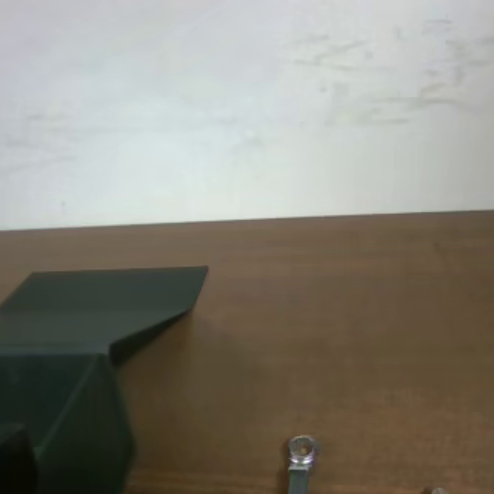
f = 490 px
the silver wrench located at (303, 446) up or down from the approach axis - down
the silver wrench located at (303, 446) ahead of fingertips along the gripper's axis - 18.0 centimetres
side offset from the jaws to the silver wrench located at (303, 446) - 2.1 centimetres right
